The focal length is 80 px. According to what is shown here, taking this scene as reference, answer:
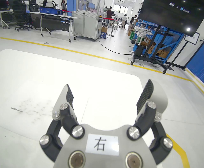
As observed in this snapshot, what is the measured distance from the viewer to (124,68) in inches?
78.04

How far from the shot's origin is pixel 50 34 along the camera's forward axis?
288.9 centimetres

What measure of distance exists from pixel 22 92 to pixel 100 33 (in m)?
4.27

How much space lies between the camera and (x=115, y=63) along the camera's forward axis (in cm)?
213.4

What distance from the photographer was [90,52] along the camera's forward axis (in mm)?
2372

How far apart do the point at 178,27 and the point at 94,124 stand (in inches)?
101.52

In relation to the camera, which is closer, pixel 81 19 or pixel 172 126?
pixel 172 126

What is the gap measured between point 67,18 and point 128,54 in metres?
2.56

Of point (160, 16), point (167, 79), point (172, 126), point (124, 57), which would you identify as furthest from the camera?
point (124, 57)

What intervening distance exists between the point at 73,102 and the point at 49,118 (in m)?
0.10

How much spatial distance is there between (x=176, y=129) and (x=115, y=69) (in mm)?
1505

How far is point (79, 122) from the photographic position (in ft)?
0.84

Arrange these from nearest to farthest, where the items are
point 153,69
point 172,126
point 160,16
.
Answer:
1. point 172,126
2. point 160,16
3. point 153,69

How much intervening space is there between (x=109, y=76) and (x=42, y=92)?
0.34 meters

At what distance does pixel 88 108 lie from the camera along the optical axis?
0.982ft

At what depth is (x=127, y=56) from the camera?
2595 millimetres

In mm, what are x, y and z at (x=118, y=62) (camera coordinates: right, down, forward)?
(426, -495, 2175)

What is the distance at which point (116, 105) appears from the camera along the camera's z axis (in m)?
0.33

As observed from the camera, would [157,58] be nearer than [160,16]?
No

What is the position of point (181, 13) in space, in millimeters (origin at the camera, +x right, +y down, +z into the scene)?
(1675, -1419, 1418)

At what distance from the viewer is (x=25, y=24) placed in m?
3.05

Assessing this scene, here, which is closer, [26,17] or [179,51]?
[179,51]

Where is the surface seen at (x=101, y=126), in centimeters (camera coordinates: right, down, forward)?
(-0.6, 16.4, 26.1)
